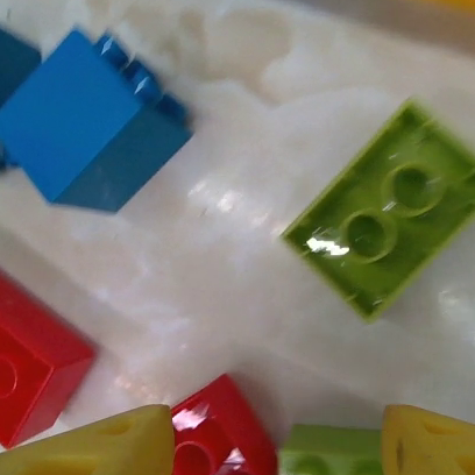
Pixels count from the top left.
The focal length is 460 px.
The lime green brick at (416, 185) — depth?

~11.2 cm

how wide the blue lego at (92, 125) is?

~4.4 cm

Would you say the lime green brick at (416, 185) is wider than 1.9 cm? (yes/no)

yes

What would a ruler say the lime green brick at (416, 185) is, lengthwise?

~4.5 cm

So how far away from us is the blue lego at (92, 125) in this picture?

~12.1 cm

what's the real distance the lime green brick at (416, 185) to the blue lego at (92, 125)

~8.5 cm

